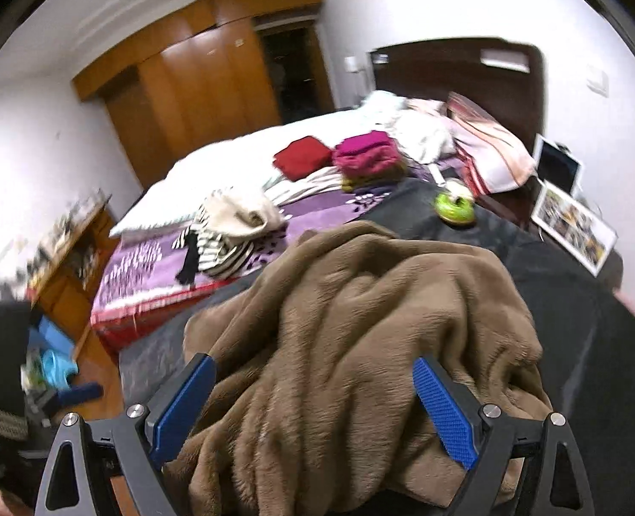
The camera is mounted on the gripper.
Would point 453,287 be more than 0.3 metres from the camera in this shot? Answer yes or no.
no
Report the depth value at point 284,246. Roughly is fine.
0.9 metres
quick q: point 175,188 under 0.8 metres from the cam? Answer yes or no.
no
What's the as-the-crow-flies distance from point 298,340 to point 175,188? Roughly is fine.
1.4 metres
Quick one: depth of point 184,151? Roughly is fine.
2.8 metres
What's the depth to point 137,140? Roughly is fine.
2.6 metres
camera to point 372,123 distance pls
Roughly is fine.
1.3 metres
